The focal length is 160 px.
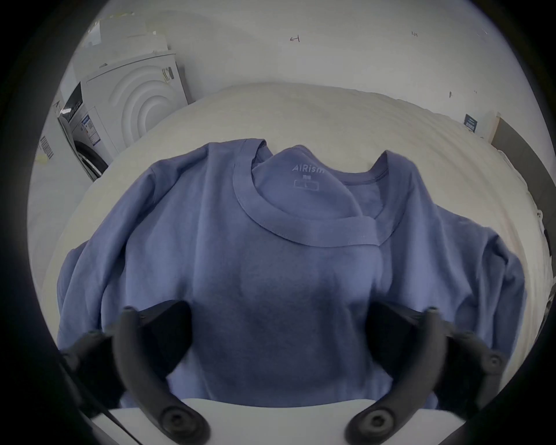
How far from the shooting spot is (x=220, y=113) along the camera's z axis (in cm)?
31.8

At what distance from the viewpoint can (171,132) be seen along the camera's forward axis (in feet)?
0.962

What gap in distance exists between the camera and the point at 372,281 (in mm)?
89

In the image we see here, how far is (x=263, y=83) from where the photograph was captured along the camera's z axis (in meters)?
0.612

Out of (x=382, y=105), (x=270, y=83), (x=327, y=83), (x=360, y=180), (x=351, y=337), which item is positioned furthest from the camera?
(x=327, y=83)

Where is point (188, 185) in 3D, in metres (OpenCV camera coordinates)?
(-0.091, -0.038, 0.149)

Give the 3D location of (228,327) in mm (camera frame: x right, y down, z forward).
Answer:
(-29, 61, 81)

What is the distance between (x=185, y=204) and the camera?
0.445 ft

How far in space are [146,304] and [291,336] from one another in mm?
104

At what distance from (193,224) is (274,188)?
0.074 m

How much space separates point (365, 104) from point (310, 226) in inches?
18.11

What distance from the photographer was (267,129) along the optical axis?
22.9 centimetres

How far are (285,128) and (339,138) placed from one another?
0.276 ft

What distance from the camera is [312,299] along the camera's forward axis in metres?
0.089

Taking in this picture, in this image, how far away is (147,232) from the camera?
0.116 m

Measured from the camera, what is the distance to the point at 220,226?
0.395 ft

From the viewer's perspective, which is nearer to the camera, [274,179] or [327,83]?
[274,179]

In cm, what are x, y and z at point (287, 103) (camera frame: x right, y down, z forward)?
(2.1, -27.4, 31.4)

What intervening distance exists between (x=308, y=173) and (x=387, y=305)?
11.2cm

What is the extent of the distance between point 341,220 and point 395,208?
45mm

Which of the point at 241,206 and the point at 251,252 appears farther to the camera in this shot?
the point at 241,206

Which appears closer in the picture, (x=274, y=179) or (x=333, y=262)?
(x=333, y=262)

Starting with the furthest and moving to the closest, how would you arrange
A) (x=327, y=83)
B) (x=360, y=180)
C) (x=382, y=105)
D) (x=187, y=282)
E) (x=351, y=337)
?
1. (x=327, y=83)
2. (x=382, y=105)
3. (x=360, y=180)
4. (x=187, y=282)
5. (x=351, y=337)
